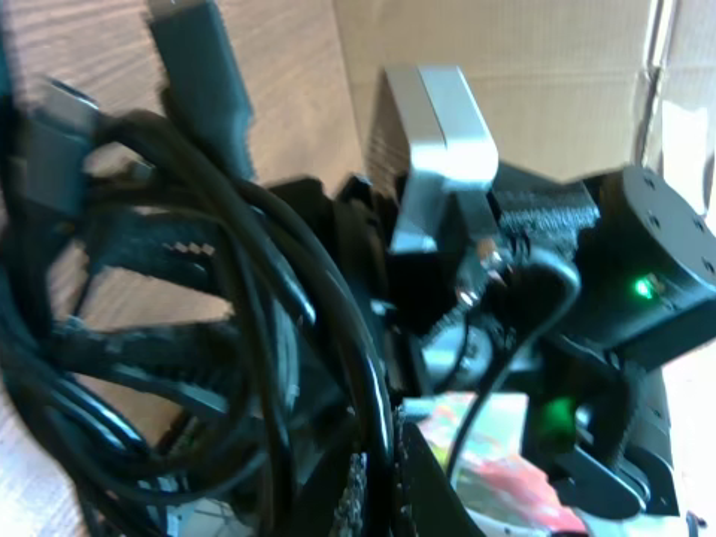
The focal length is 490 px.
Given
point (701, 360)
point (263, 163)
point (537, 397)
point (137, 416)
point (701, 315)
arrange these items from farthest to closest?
point (701, 360)
point (263, 163)
point (137, 416)
point (537, 397)
point (701, 315)

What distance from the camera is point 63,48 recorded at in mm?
347

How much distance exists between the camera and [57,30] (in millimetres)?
341

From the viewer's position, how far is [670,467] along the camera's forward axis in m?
0.207

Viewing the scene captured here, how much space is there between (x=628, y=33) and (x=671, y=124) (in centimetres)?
14.3

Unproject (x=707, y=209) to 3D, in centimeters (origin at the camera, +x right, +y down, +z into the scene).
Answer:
(53.2, -9.0, 70.1)

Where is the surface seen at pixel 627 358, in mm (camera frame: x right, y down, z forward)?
(114, 38, 197)

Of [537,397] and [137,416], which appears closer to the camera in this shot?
[537,397]

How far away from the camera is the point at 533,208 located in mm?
130

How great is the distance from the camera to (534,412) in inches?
8.94

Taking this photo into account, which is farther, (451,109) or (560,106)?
(560,106)

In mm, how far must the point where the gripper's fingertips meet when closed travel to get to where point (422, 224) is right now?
63

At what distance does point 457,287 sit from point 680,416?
46.13 inches

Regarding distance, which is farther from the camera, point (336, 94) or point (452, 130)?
point (336, 94)

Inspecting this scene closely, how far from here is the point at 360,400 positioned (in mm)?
88

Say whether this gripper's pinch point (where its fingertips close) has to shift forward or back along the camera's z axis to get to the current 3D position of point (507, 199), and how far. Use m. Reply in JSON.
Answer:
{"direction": "forward", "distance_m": 0.032}

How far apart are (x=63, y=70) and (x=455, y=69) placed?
325 mm

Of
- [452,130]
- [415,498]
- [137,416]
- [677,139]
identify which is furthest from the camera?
[677,139]

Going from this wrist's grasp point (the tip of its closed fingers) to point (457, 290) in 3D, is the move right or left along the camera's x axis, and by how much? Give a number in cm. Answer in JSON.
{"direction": "right", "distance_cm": 2.3}

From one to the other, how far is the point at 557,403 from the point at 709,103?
618 mm

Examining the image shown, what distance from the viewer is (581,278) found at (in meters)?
0.174

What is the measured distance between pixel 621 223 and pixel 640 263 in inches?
0.60

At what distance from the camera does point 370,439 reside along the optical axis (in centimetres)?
8.5

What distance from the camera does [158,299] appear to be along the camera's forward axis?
0.449m

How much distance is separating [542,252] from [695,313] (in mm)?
86

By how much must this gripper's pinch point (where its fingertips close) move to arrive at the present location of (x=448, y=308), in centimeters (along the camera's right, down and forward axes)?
(2.4, -2.1, 5.8)

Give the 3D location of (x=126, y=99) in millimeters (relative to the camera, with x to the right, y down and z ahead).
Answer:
(-185, -135, 397)
